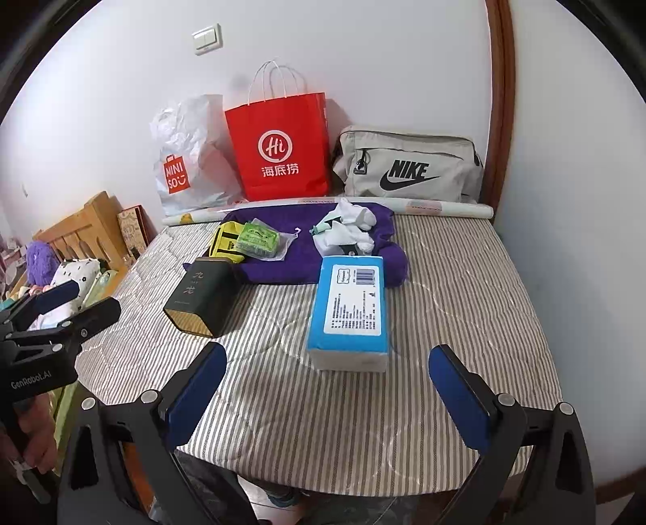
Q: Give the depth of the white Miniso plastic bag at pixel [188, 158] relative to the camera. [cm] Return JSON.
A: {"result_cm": 49.8}
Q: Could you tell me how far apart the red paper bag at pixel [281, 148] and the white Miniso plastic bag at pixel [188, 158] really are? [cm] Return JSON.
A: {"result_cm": 23.8}
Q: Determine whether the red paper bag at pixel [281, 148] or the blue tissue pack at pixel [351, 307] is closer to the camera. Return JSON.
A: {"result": "blue tissue pack"}
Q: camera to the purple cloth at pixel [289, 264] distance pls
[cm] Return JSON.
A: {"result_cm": 39.6}
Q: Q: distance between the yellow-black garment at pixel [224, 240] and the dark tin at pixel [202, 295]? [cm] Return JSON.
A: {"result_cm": 17.1}
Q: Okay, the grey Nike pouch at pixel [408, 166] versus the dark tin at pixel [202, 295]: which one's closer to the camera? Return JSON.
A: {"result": "dark tin"}
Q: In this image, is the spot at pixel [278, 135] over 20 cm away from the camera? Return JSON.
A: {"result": true}
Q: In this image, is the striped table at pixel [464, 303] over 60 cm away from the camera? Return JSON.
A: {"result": false}
